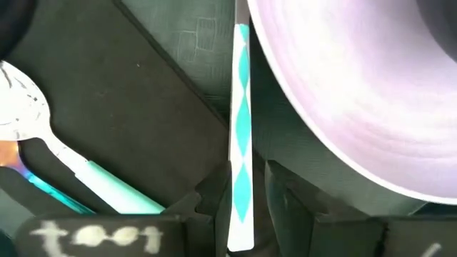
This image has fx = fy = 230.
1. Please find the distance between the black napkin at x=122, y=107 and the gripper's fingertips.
80 mm.
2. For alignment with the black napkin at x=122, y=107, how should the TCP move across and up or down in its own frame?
Left: 71 mm / up: 24 mm.
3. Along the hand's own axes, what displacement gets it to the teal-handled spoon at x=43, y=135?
Left: 114 mm / up: 9 mm / forward: 22 mm.
